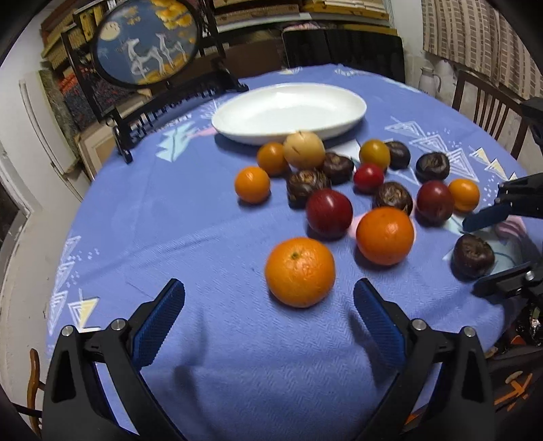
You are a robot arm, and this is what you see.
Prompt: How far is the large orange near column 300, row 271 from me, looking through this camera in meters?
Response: 0.116

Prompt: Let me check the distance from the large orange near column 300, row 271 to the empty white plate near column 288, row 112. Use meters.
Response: 0.316

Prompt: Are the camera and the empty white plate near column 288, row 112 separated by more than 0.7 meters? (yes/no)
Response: No

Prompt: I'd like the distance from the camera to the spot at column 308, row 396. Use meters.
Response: 0.093

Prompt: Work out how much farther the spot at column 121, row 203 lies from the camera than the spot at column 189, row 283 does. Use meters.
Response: 0.109

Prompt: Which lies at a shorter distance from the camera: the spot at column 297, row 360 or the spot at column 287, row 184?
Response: spot at column 297, row 360

